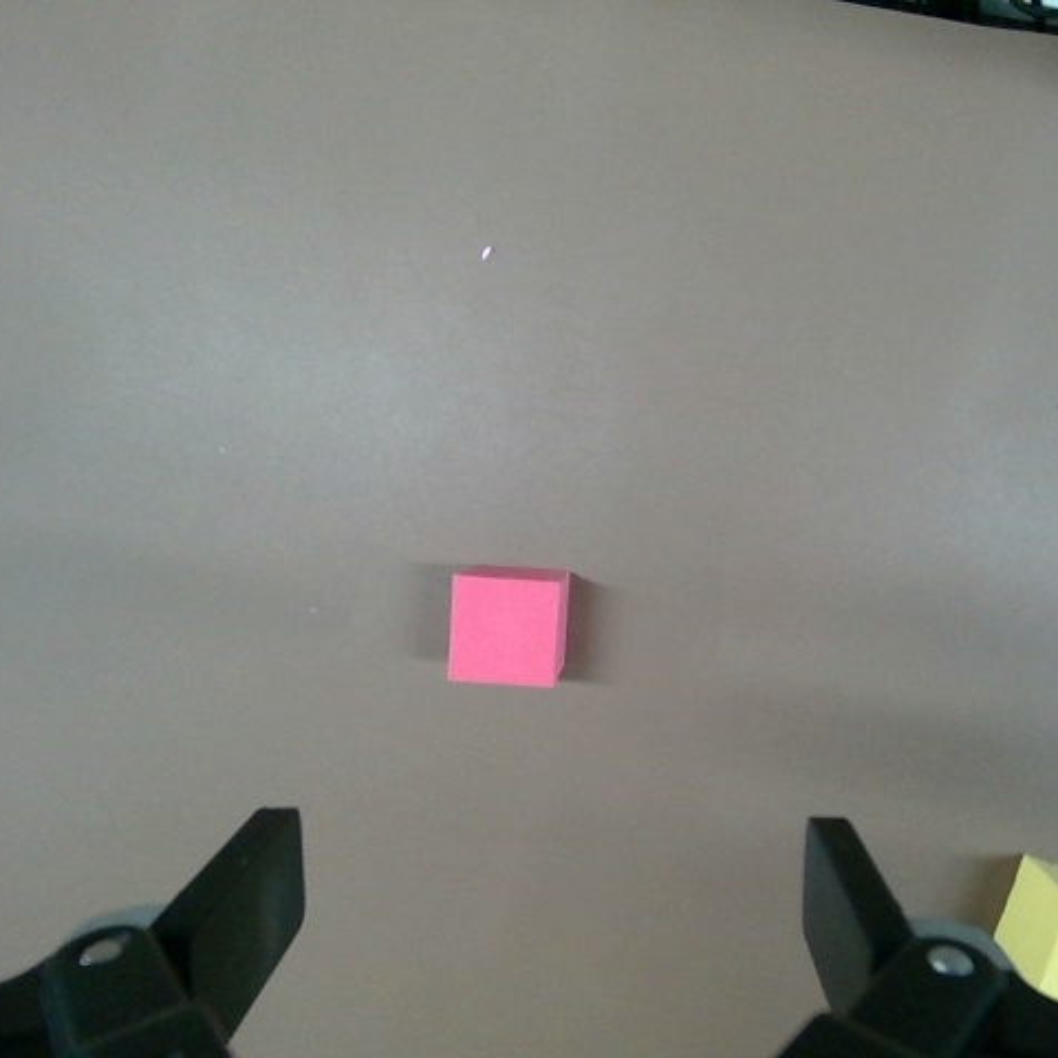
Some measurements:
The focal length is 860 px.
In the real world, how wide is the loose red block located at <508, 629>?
about 6 centimeters
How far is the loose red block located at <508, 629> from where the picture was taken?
about 47 centimeters
